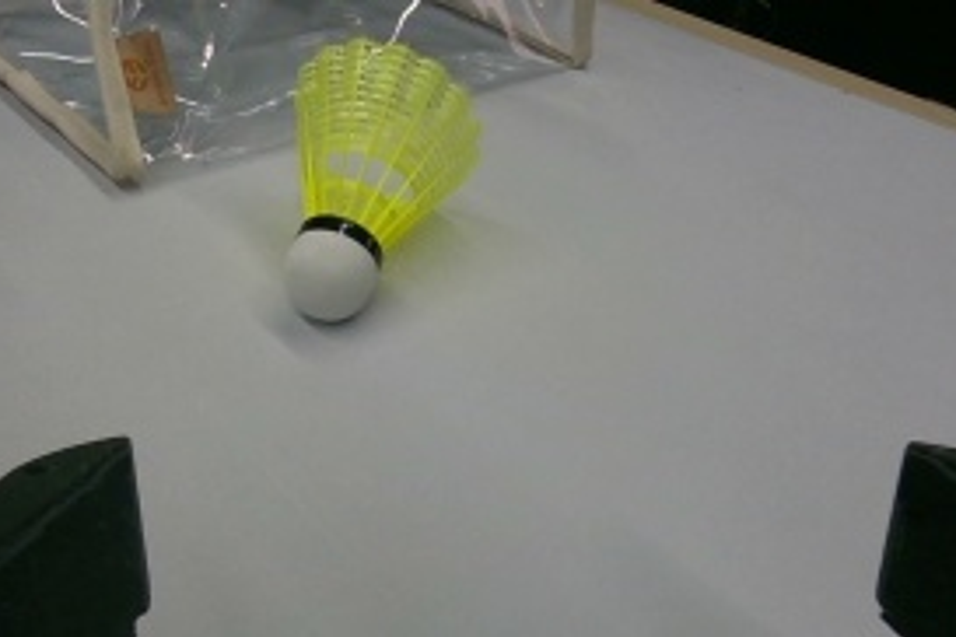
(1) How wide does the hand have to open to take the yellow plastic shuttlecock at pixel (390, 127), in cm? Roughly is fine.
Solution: The yellow plastic shuttlecock at pixel (390, 127) has a width of 5 centimetres.
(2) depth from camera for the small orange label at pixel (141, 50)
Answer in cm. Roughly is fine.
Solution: The camera sees the small orange label at pixel (141, 50) at a depth of 28 centimetres.
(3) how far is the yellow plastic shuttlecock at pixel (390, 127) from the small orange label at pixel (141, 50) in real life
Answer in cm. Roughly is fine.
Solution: The distance from the small orange label at pixel (141, 50) to the yellow plastic shuttlecock at pixel (390, 127) is 12 centimetres.
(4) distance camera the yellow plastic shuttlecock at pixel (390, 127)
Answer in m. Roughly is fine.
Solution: The distance from the camera to the yellow plastic shuttlecock at pixel (390, 127) is 0.23 metres.
